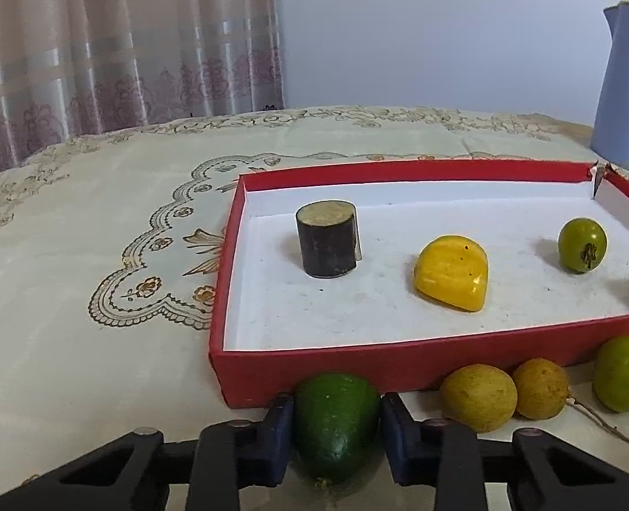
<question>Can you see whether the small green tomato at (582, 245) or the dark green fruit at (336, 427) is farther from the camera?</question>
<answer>I think the small green tomato.</answer>
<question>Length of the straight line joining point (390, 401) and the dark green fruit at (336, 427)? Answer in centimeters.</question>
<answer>Best guess: 1.9 cm.</answer>
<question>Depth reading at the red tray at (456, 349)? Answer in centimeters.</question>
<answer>15.4 cm from the camera.</answer>
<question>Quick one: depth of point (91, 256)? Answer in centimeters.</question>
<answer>About 29.4 cm from the camera.</answer>
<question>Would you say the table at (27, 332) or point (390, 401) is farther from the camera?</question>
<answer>The table at (27, 332) is more distant.</answer>
